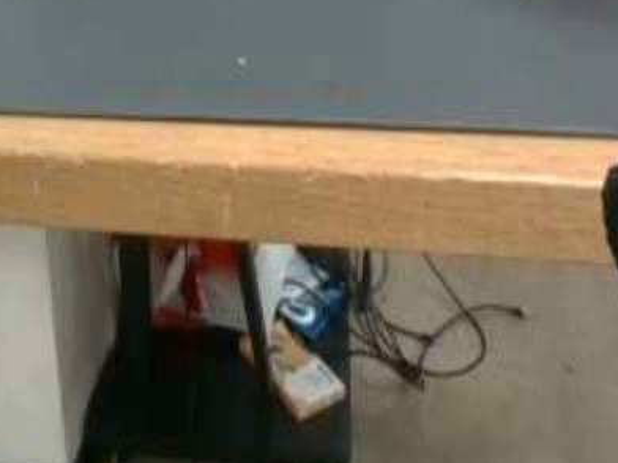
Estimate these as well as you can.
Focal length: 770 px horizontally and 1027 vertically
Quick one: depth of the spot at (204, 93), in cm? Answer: ~29.1 centimetres
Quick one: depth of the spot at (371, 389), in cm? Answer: ~146.2 centimetres
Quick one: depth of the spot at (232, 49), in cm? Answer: ~33.1 centimetres
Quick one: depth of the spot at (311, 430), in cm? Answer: ~127.0 centimetres
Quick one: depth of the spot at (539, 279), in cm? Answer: ~176.4 centimetres
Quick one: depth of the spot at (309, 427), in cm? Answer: ~127.5 centimetres
